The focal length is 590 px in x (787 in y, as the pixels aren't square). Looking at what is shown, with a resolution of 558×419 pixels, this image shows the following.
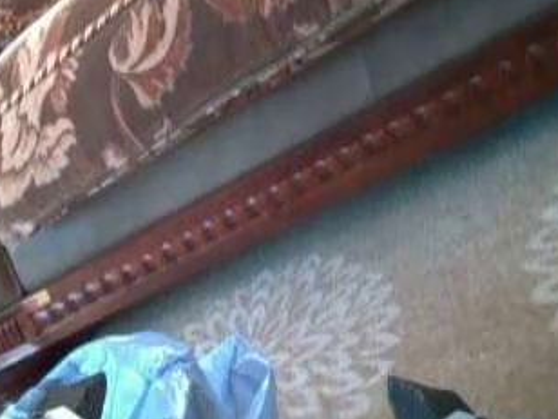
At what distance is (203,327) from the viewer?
1024 millimetres

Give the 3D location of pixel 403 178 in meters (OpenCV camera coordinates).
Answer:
(0.214, -0.042, 1.066)

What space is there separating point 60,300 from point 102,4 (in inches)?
16.63

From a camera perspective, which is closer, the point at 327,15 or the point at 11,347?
the point at 327,15

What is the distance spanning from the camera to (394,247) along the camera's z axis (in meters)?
0.925

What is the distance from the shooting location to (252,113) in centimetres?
91.1

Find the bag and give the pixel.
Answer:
(153,390)

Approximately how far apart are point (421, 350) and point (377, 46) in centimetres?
33.3

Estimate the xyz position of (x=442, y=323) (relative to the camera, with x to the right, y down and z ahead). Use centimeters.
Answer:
(19.9, 10.5, 75.6)

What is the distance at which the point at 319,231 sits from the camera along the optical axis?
1.075 m

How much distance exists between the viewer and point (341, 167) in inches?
36.10

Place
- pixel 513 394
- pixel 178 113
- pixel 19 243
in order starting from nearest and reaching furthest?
pixel 513 394
pixel 178 113
pixel 19 243

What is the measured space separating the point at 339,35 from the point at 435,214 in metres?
0.282

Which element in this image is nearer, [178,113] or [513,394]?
[513,394]

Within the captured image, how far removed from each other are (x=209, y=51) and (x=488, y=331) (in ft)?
1.437

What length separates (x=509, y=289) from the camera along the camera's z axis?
2.440ft

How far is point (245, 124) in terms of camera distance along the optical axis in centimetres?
91.9

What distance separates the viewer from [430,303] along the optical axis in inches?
31.24
